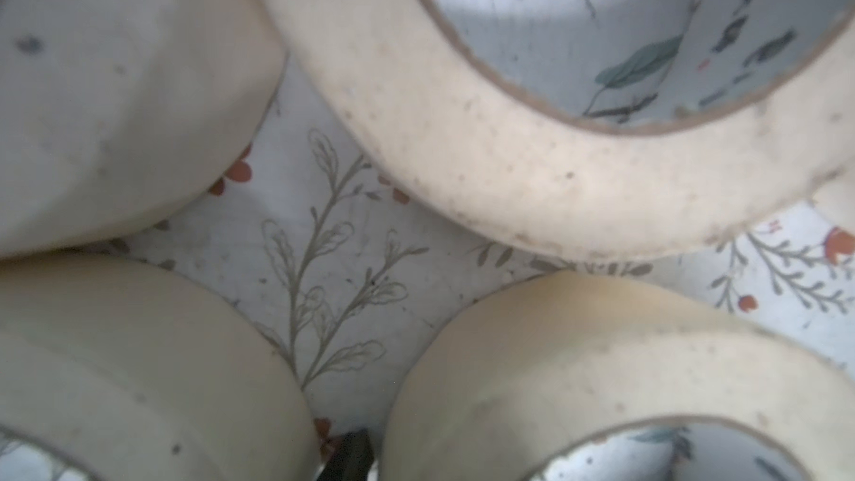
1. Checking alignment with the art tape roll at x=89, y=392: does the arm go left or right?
Going by the photo, left.
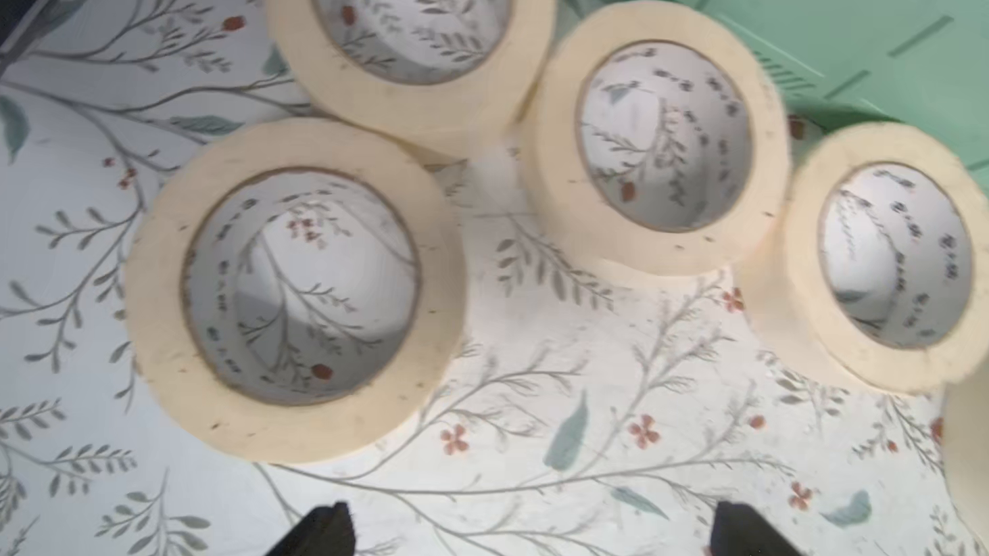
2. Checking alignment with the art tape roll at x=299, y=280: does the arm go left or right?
Going by the photo, left.
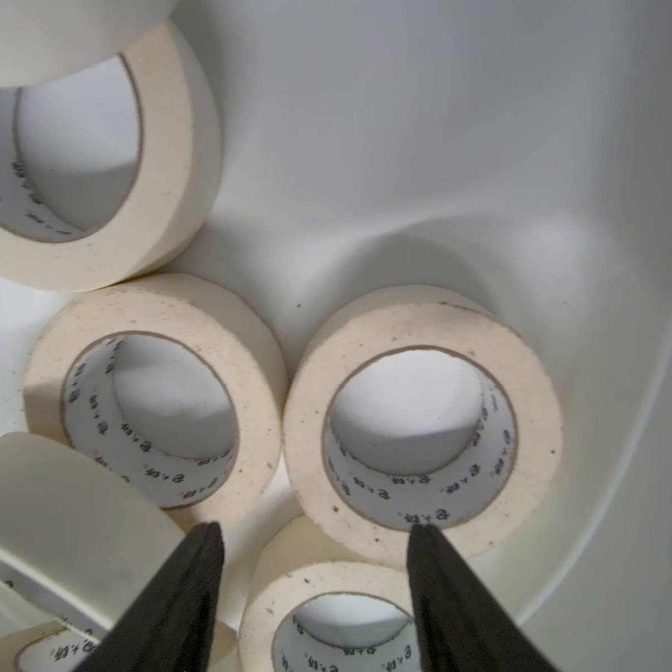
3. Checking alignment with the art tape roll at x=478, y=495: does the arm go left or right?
Going by the photo, right.
